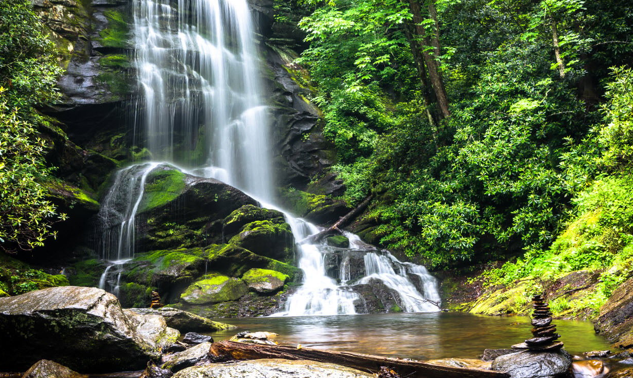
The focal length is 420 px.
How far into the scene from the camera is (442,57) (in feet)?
51.7

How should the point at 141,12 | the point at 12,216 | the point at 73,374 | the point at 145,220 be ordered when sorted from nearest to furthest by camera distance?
the point at 73,374 < the point at 12,216 < the point at 145,220 < the point at 141,12

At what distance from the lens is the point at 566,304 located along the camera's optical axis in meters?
8.65

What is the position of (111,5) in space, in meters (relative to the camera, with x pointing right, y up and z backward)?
(-12.39, 11.07, -25.92)

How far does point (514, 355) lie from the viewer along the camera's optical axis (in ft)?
14.7

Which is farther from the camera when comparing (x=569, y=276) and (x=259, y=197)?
(x=259, y=197)

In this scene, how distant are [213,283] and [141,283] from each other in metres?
2.51

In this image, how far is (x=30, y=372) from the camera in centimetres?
570

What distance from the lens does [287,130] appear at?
2576 centimetres

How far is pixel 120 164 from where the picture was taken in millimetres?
21758

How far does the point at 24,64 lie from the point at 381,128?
17.3 m

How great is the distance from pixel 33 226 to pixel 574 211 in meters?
14.4

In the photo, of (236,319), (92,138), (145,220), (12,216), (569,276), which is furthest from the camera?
(92,138)

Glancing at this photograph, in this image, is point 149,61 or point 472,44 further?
point 149,61

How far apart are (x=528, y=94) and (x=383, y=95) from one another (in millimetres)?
13224

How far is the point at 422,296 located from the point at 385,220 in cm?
496

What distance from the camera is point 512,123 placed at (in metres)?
14.4

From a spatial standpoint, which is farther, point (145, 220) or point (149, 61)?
point (149, 61)

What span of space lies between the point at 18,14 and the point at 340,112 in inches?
614

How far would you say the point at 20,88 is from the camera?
1309 centimetres

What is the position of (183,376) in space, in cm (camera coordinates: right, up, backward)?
(-124, -176, -395)

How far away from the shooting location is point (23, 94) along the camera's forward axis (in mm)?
13248

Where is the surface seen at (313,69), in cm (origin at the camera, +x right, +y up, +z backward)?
(-19, 790, -2782)
